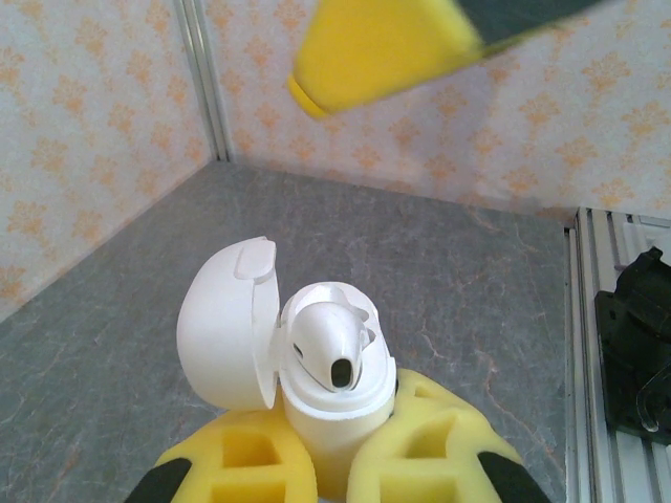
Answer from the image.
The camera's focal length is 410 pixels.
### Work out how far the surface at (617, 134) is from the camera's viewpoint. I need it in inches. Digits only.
24.4

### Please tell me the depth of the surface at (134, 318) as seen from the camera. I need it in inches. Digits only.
21.9

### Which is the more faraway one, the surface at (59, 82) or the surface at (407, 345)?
surface at (59, 82)

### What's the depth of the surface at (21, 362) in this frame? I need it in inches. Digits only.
19.9

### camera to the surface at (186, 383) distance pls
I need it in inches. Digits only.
18.7

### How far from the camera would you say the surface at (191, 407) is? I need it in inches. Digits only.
17.7

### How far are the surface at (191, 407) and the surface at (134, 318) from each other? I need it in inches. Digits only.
6.8

